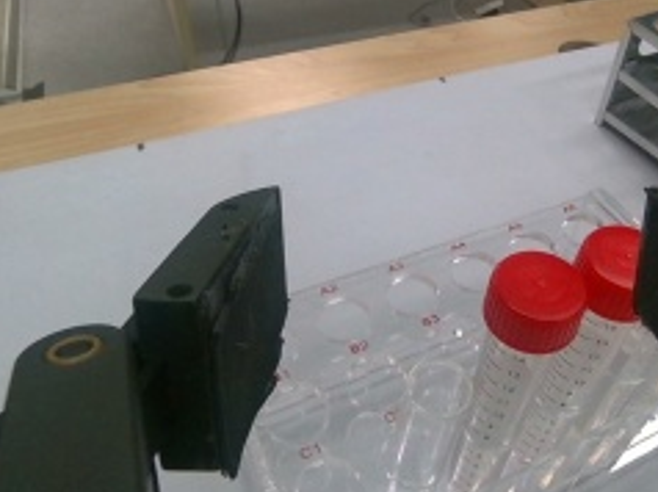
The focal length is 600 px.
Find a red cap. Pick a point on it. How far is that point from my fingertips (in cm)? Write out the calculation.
Where the fingertips would meet: pixel (454, 232), depth ≈ 11.2 cm
Red cap: pixel (532, 305), depth ≈ 12.3 cm
Forward = object depth - fingertip depth = 12.3 - 11.2 = 1.1 cm
Right of the fingertips ≈ 1.7 cm
Down from the fingertips ≈ 1.5 cm
Total distance = √(forward² + right² + down²) = √(1.1² + 1.7² + 1.5²) = 2.5 cm
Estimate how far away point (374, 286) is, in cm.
19.7
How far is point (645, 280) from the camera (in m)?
0.104
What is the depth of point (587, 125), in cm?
38.7
